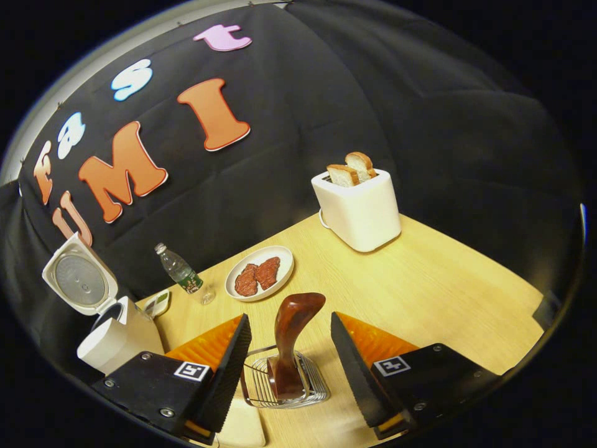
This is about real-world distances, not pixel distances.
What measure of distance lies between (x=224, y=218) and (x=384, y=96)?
30.33 inches

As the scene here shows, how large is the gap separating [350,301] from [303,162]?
0.518 m

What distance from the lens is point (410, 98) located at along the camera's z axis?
0.441 meters

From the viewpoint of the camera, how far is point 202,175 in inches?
23.34

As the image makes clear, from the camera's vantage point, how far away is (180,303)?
53.4 cm

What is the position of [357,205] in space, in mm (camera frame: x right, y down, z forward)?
(103, -37, 335)

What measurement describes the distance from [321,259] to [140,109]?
835mm

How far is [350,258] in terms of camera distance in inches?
16.31

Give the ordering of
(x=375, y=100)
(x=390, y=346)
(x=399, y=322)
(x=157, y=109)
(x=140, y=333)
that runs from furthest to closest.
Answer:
1. (x=375, y=100)
2. (x=157, y=109)
3. (x=140, y=333)
4. (x=399, y=322)
5. (x=390, y=346)

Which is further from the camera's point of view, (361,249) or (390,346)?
(361,249)

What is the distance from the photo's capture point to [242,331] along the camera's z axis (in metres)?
0.119

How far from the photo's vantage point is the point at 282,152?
2.044ft

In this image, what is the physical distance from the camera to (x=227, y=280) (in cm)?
49.8

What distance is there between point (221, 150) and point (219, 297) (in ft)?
1.689

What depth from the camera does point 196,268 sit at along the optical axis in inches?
28.01

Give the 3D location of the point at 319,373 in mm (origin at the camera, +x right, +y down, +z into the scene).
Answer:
(34, 234, 201)

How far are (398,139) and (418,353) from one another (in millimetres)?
742

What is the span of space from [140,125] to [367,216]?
78.6 centimetres

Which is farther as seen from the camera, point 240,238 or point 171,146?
point 240,238

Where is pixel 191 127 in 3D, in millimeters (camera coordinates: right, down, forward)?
(-349, -368, 521)

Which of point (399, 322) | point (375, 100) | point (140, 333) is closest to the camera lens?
point (399, 322)

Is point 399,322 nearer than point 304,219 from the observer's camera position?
Yes

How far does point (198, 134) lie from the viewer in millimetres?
536
